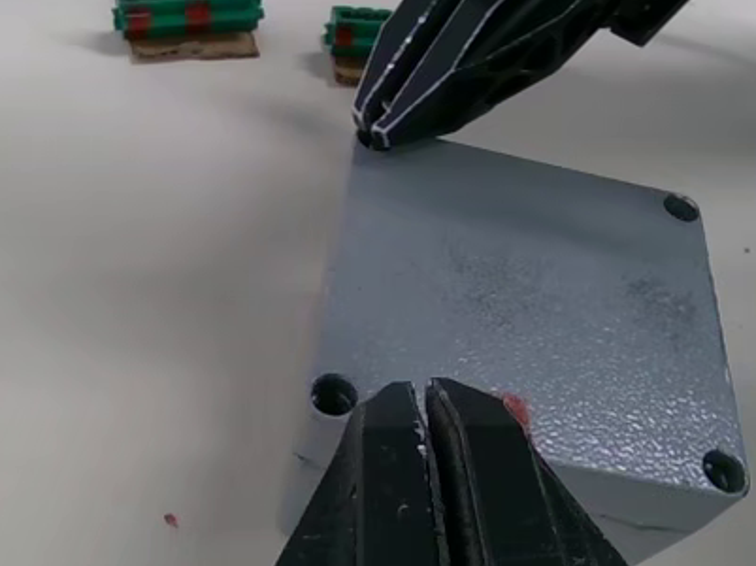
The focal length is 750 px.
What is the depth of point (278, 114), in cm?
24.0
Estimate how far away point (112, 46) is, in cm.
24.5
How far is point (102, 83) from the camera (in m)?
0.234
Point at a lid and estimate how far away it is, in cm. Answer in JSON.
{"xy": [540, 319], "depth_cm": 13.2}
